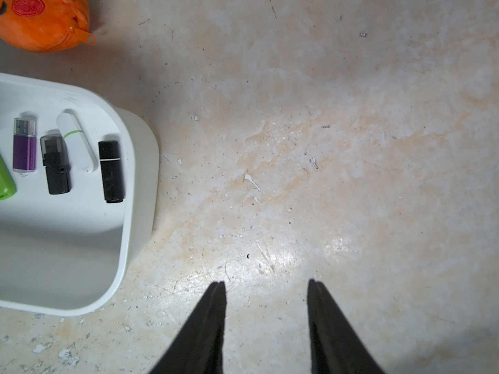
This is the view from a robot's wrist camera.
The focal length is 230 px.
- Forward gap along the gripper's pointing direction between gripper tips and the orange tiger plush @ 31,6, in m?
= 0.141
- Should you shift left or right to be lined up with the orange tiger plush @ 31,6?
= left
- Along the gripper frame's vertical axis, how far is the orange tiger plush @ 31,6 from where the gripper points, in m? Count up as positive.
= 0.111
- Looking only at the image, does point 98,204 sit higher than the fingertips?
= yes
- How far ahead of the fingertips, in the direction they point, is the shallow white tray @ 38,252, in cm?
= 10.1
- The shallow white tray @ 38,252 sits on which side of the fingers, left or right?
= left
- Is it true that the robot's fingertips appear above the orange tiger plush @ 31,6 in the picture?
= no
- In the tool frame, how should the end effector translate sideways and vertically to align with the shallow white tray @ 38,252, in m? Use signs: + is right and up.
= (-0.214, -0.083)
